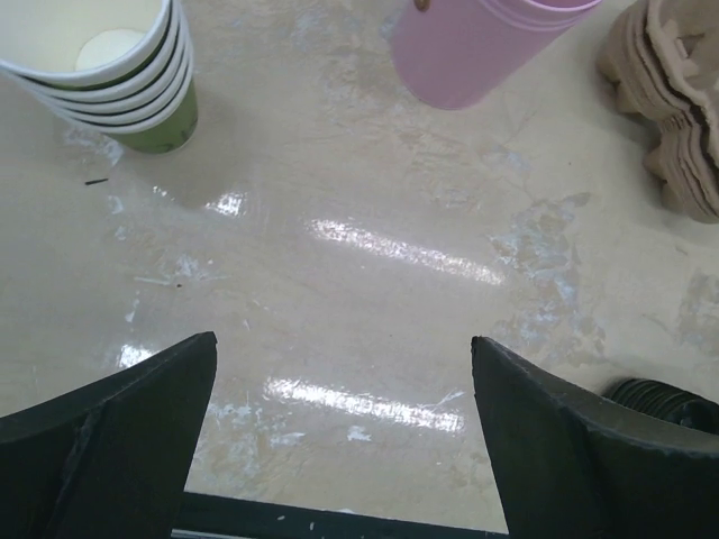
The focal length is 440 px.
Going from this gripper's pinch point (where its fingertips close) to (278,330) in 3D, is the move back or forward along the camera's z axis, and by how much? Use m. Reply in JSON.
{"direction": "forward", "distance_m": 0.217}

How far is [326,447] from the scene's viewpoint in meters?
0.375

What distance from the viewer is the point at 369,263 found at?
15.02 inches

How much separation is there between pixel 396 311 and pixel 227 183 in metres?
0.178

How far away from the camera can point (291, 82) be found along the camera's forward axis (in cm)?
36.7

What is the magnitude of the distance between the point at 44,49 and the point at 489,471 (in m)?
0.448

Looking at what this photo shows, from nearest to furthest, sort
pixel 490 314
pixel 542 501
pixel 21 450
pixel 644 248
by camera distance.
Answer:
pixel 21 450
pixel 542 501
pixel 490 314
pixel 644 248

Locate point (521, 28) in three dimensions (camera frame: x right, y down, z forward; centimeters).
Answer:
(9.5, -15.0, 26.5)

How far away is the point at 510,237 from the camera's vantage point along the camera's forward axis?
0.410 m

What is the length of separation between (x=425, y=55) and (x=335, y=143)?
0.100 metres

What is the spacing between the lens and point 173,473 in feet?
0.378

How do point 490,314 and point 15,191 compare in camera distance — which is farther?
point 490,314

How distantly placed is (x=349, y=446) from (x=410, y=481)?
0.218ft

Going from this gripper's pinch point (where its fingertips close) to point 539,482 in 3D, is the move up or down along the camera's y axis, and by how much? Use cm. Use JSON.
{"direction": "down", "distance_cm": 2.0}

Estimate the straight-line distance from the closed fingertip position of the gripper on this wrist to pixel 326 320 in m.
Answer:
0.228

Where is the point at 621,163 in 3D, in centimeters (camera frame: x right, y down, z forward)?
(25.6, -11.0, 43.5)

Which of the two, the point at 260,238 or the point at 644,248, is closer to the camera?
the point at 260,238

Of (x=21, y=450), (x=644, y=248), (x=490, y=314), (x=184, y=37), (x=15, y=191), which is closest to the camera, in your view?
(x=21, y=450)

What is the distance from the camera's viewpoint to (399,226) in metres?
0.387

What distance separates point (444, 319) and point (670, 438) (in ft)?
1.083

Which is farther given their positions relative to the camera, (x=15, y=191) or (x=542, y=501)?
(x=15, y=191)

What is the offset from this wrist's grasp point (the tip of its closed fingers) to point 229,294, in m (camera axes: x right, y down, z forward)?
(-0.104, -0.007, 0.209)

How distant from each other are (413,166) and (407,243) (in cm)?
6.8

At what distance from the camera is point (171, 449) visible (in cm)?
11.3

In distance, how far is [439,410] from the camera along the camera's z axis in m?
0.396

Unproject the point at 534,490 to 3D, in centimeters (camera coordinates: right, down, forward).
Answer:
(3.7, 4.8, 9.6)

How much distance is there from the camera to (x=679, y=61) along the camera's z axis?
35.0 cm
